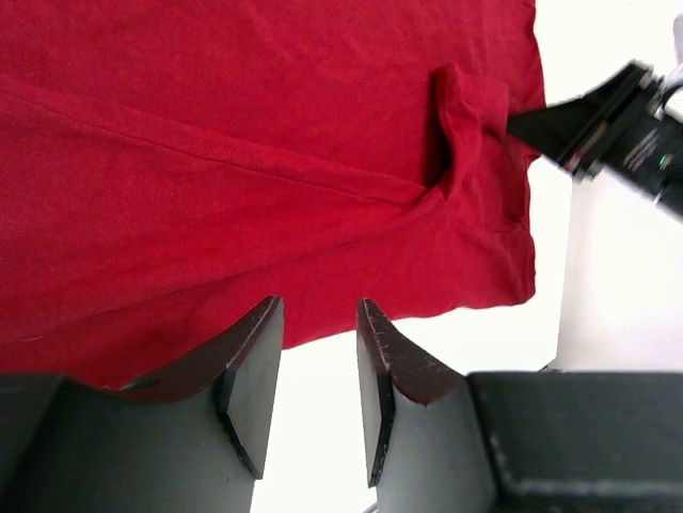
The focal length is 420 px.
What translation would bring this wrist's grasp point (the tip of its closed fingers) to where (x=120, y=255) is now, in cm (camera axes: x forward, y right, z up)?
(1.9, -8.1, 1.9)

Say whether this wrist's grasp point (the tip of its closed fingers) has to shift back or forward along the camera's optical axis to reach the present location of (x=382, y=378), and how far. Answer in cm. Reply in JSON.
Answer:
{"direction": "back", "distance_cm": 6.1}

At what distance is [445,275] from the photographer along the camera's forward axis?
37.0 centimetres

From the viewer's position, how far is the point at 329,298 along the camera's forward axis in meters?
0.263

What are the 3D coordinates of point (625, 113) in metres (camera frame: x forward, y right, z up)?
(0.356, 0.252, 0.126)

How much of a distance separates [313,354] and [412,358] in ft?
0.598

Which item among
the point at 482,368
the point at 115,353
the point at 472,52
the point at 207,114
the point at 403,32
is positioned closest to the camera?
the point at 115,353

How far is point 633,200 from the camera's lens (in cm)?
65.7

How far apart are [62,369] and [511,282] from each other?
17.50 inches

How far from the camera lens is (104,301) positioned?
0.159 m

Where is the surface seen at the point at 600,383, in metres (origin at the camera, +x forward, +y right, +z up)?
(0.034, 0.022, -0.010)

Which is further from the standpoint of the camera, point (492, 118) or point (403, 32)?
point (492, 118)

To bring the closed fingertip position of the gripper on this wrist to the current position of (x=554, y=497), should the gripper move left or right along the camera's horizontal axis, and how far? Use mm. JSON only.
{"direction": "right", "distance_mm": 24}

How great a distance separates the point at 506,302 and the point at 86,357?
436 mm

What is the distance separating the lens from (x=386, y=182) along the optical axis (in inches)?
11.52

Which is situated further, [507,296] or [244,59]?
[507,296]

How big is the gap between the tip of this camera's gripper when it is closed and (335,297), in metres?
0.118

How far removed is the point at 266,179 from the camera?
0.716ft

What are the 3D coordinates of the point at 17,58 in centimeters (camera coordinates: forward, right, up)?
(13.9, -10.6, 6.8)

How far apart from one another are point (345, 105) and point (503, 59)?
0.844ft

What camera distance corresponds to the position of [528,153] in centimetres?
48.4

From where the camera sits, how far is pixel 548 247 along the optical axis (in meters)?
0.611

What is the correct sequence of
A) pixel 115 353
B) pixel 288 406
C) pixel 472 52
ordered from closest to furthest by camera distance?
pixel 115 353
pixel 288 406
pixel 472 52

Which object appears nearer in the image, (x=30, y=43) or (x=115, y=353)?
(x=30, y=43)

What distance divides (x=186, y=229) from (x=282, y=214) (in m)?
0.056

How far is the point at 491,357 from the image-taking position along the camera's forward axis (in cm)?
49.1

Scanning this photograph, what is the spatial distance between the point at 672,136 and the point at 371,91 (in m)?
0.268
